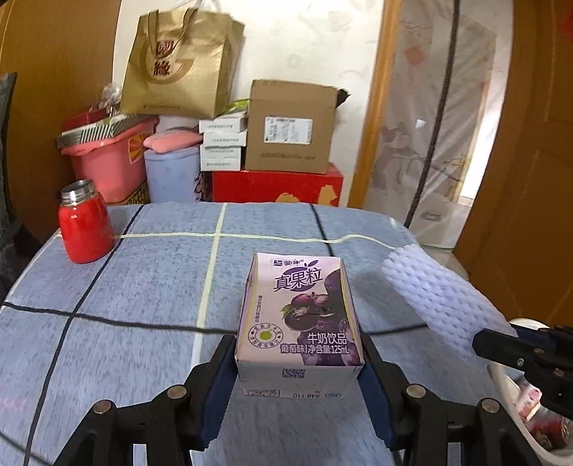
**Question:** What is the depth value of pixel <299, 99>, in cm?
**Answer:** 66.6 centimetres

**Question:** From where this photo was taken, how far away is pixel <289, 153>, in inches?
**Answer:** 29.4 inches

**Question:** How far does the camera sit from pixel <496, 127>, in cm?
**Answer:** 104.9 centimetres

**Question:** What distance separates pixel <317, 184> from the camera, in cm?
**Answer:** 80.1 centimetres

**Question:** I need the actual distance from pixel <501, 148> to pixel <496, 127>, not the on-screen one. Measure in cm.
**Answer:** 15.3 centimetres

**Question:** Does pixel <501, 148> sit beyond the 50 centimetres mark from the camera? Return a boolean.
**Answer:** true

